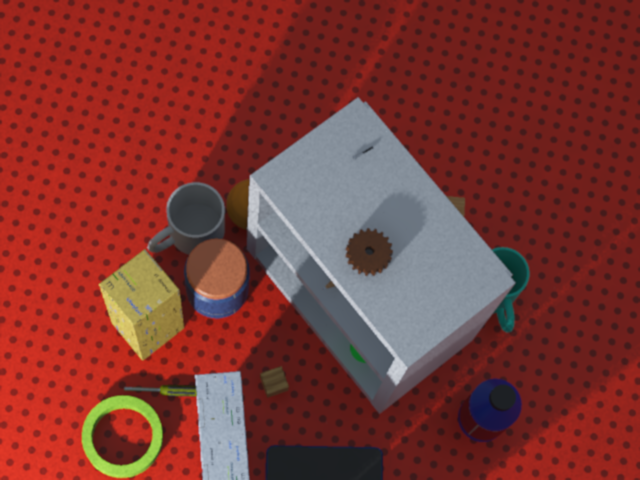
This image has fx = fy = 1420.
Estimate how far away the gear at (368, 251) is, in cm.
157.4
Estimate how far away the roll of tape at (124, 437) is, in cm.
175.7
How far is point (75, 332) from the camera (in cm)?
182.6
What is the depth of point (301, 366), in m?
1.831
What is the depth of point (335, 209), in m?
1.588
